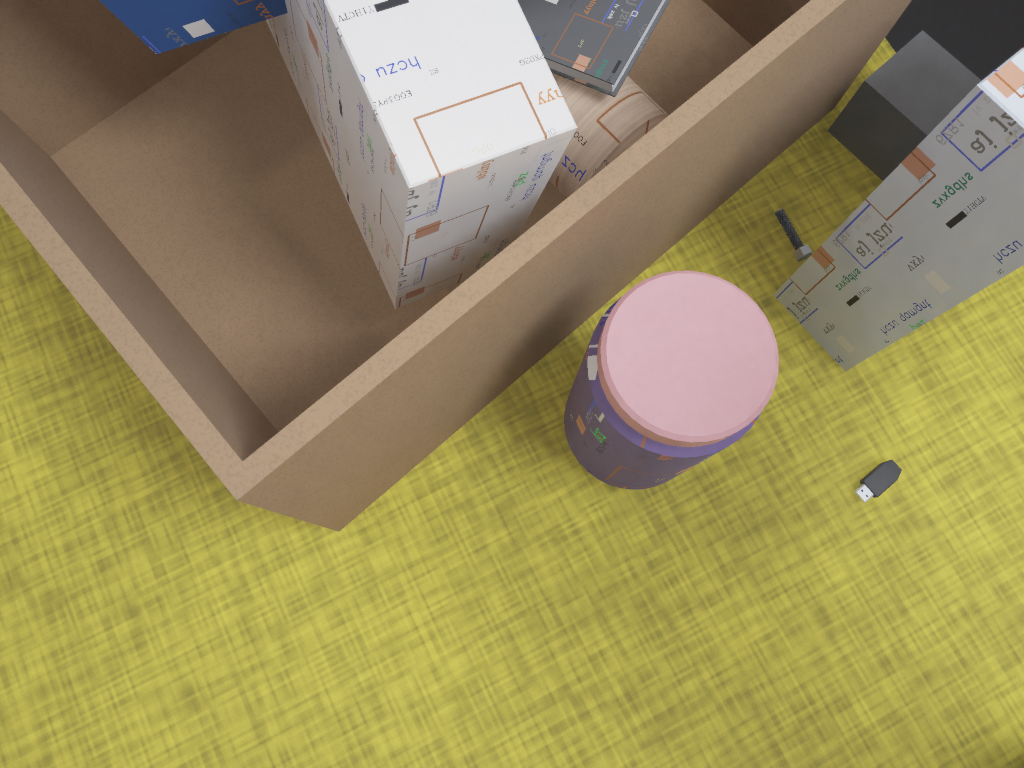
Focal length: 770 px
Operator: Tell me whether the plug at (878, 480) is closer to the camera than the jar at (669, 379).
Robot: no
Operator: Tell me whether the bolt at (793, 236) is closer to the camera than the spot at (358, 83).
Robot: no
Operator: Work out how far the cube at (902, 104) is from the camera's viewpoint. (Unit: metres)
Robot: 0.432 meters
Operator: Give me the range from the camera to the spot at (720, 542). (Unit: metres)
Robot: 0.420 meters
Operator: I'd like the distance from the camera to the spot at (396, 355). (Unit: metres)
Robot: 0.266 meters
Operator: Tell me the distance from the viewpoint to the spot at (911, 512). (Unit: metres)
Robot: 0.426 meters
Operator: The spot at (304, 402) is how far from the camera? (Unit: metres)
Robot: 0.432 meters
